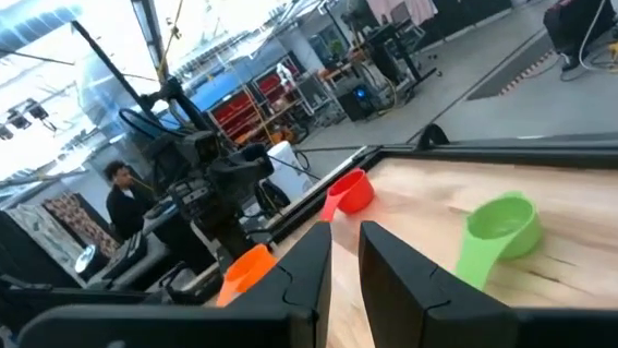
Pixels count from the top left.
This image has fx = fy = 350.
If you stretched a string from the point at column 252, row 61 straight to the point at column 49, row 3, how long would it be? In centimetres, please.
about 225.2 cm
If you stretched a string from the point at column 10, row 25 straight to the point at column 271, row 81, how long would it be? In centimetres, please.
about 276.6 cm
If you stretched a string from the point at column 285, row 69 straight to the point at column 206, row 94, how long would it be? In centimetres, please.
about 111.6 cm
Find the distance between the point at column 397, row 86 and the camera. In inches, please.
about 171.3 in
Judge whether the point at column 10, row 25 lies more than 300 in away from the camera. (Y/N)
N
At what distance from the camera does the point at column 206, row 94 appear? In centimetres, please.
about 467.7 cm
